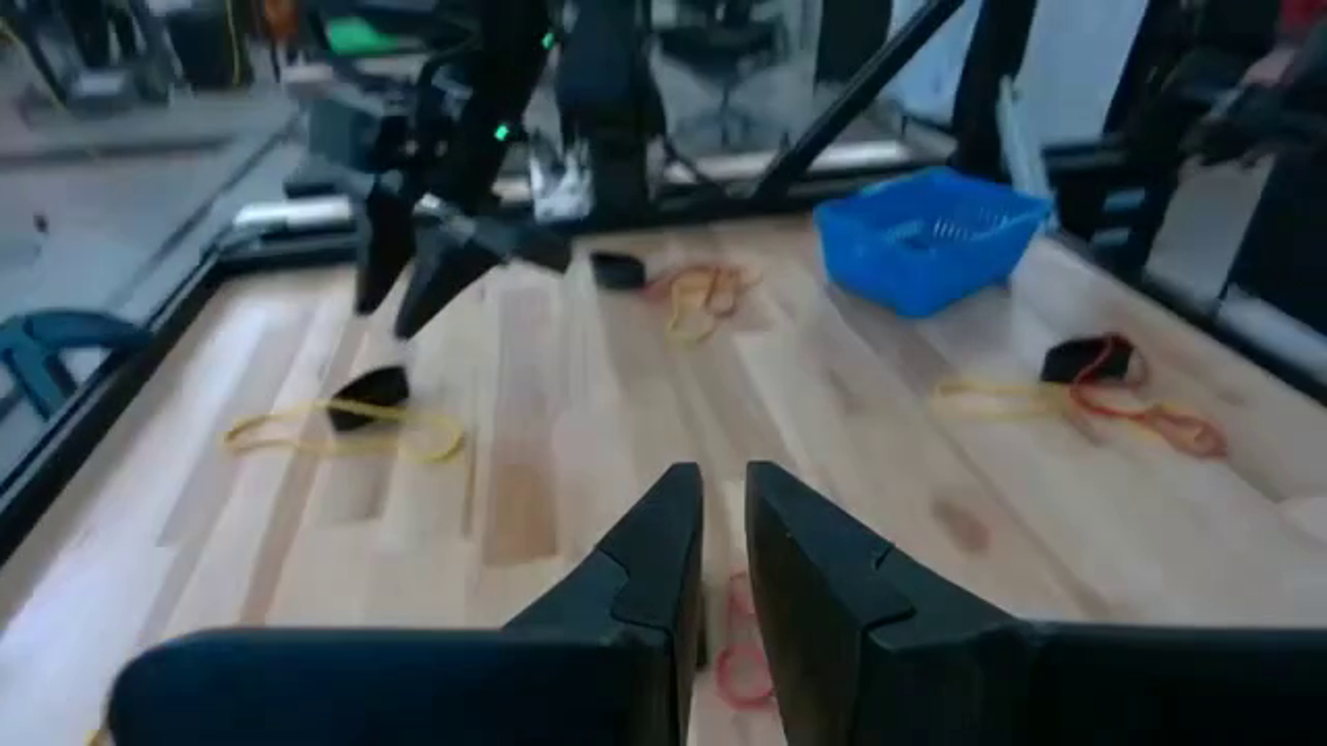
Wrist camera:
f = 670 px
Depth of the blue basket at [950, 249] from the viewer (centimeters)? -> 46.3
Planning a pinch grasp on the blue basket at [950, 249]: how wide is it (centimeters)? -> 17.5
